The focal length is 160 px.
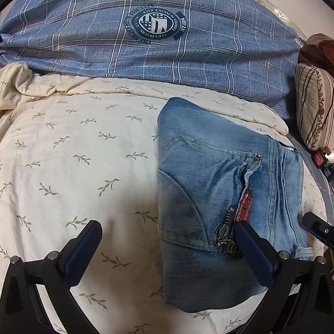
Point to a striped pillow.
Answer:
[329,108]

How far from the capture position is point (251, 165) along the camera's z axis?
0.487ft

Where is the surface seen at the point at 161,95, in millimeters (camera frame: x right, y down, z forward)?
(-10, -144, 295)

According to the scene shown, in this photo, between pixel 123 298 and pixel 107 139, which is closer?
pixel 123 298

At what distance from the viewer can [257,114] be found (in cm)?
35.4

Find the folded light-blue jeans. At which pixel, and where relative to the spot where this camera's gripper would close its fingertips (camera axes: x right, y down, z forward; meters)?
(219,167), offset (0.049, -0.043, 0.012)

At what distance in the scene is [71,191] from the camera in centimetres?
14.6

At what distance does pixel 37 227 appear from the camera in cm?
11.1

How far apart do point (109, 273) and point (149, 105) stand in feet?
0.852

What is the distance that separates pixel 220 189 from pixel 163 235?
2.38 inches

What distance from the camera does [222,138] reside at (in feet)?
0.568

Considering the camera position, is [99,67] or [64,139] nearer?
[64,139]

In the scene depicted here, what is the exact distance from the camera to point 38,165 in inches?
5.91

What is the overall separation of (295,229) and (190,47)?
0.432m

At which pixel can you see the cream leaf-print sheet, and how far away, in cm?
(64,154), 17.0 cm

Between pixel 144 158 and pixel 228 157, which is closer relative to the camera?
pixel 228 157

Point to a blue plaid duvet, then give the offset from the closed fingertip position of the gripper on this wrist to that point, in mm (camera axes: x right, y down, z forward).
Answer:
(168, 51), offset (2, -326, 182)

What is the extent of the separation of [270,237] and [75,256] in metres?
0.158

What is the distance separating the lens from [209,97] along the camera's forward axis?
34.3 centimetres

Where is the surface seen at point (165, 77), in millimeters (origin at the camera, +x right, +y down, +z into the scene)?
(-3, -217, 338)

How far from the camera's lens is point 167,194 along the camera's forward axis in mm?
133
